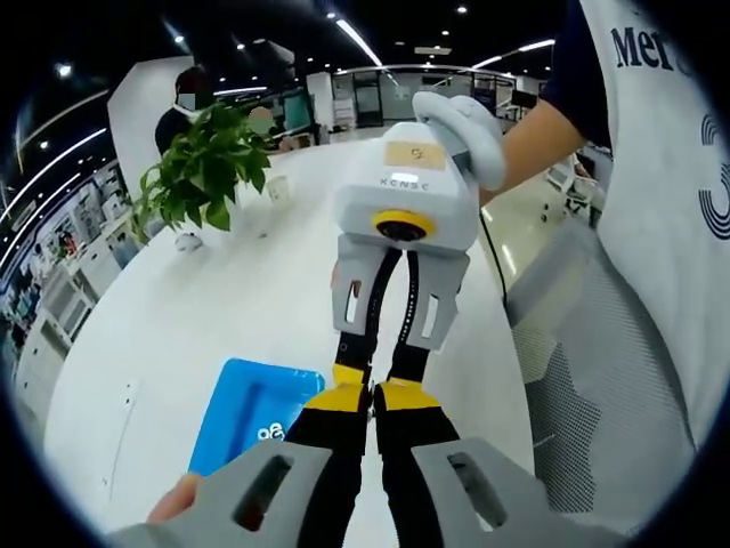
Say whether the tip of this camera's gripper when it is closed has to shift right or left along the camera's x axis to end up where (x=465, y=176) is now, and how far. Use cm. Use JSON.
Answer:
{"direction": "right", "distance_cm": 4.4}

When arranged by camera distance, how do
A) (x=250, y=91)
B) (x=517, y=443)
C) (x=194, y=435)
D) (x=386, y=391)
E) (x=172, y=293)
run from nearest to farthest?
(x=386, y=391) < (x=517, y=443) < (x=194, y=435) < (x=172, y=293) < (x=250, y=91)

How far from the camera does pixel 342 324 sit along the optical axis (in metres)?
0.15

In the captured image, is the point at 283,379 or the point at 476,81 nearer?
the point at 283,379

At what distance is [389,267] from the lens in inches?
6.31

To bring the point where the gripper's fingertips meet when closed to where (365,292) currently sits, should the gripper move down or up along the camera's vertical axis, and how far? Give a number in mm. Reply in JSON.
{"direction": "up", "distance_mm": 48}

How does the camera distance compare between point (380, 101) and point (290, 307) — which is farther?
point (380, 101)

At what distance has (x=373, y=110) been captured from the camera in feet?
17.32

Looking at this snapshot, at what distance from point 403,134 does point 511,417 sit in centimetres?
28.0

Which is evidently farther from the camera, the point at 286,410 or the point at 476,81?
the point at 476,81

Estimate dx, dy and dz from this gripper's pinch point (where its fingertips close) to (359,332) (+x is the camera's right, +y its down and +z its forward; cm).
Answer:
(-1.0, -2.2, 3.6)

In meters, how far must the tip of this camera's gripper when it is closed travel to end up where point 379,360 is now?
0.17

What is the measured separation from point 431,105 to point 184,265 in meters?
0.67

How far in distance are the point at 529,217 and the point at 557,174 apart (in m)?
0.61

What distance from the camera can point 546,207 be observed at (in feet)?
7.31

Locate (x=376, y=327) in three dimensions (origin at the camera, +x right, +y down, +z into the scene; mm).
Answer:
(5, 34, 157)

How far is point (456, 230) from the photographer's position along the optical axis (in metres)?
0.10

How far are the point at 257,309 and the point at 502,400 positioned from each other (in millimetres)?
376

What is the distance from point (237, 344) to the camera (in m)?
0.31

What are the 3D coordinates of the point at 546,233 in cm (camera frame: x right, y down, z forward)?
(171.4, -41.4, 185.6)

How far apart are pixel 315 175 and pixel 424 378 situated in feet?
2.84

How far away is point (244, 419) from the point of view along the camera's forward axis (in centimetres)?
22.2

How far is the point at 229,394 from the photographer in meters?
0.22

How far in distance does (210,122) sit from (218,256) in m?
0.33

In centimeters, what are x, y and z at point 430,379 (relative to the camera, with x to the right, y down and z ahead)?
(6.9, 11.9, 25.3)

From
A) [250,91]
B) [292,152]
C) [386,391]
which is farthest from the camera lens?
[250,91]

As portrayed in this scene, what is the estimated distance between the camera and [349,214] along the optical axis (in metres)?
0.11
